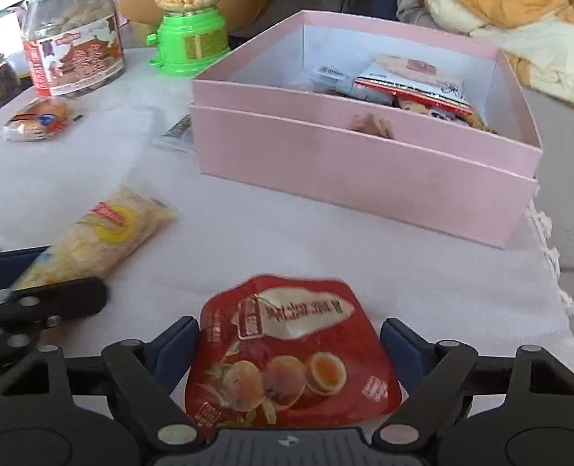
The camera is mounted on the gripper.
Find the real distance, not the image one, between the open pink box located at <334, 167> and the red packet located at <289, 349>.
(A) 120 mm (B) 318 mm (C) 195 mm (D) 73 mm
A
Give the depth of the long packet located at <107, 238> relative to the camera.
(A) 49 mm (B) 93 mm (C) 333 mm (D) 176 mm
D
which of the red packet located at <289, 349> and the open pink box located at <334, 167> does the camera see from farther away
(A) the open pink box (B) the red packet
A
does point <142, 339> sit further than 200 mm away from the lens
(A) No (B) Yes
A
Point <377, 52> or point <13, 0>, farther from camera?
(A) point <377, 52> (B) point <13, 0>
B
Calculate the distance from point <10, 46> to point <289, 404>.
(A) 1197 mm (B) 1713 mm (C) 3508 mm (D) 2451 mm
D
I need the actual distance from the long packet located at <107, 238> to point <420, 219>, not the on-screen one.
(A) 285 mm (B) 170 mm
B
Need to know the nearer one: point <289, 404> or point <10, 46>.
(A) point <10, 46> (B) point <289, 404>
B
